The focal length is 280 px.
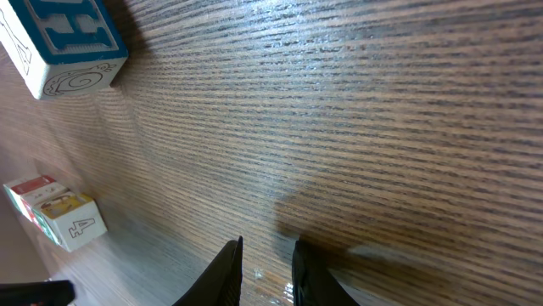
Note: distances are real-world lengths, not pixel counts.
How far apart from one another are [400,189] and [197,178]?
0.080 meters

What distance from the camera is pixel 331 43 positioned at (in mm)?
63

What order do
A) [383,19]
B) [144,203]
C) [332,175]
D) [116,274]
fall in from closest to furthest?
[383,19] < [332,175] < [144,203] < [116,274]

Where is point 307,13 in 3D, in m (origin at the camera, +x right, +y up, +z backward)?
(0.009, 0.032, -0.063)

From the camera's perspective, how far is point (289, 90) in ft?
0.242

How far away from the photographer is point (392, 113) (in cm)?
6.1

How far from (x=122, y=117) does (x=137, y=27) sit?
50 mm

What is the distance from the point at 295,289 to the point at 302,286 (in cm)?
1.0

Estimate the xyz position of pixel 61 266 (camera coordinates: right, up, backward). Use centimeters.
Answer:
(-36.9, -20.3, -48.4)

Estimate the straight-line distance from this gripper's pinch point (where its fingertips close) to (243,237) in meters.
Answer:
0.021

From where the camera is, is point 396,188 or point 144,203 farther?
point 144,203

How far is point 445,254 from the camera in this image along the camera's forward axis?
0.217 ft

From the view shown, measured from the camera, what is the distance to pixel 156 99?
0.112 m

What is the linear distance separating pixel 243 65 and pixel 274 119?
1.8cm

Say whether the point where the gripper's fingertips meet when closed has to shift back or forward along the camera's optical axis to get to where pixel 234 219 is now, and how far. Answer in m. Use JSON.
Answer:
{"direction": "forward", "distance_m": 0.017}

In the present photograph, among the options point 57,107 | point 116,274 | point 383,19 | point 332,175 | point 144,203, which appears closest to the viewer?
point 383,19

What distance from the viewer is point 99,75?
112 mm

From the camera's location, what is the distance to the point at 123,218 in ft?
0.625

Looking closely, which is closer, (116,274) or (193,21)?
(193,21)

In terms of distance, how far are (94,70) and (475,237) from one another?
0.133 m

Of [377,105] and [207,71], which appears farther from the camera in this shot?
[207,71]

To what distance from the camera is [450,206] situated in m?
0.061

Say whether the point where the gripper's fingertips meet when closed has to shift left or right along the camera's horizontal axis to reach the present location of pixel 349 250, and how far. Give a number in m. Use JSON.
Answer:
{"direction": "right", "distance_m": 0.025}

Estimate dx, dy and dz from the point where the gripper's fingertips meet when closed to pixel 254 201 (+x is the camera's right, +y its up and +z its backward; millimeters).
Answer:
(-5, 17, -5)

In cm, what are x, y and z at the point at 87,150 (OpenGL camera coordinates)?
(-12.0, 0.1, -18.0)

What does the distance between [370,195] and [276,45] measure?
0.151ft

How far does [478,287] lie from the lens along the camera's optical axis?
6.5 centimetres
